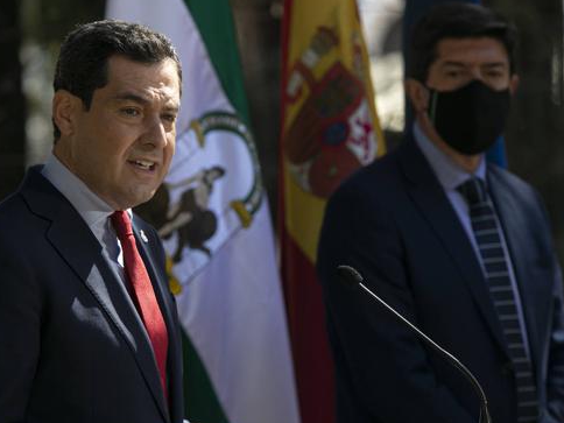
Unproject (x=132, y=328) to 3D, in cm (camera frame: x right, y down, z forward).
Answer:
(-29, 22, 470)

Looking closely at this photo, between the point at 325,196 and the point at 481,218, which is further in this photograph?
the point at 325,196

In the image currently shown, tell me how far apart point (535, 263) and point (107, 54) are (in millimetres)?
2740

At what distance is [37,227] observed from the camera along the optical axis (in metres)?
4.65

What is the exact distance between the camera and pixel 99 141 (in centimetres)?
482

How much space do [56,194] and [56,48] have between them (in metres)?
6.44

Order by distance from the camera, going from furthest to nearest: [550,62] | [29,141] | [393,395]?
[550,62] > [29,141] > [393,395]

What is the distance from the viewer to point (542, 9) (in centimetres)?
1353

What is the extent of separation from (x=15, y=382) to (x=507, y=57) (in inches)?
134

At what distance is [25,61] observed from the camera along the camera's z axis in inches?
424

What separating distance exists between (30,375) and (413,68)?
10.9 feet

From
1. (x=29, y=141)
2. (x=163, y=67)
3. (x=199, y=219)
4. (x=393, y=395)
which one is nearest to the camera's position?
(x=163, y=67)

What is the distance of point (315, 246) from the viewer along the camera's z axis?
354 inches

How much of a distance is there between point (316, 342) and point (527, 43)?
4.68 meters

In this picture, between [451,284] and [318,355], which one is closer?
[451,284]

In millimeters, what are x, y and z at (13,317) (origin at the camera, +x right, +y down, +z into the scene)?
(-477, 188, 4362)

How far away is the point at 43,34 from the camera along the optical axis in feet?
37.3

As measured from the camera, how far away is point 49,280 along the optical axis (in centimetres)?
451

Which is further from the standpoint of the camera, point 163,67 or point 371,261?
point 371,261

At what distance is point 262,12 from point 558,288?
4623 mm

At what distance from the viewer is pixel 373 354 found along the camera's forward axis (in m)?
6.62

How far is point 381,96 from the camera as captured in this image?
1208cm

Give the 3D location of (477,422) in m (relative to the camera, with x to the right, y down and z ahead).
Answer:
(0.53, 0.57, 6.61)
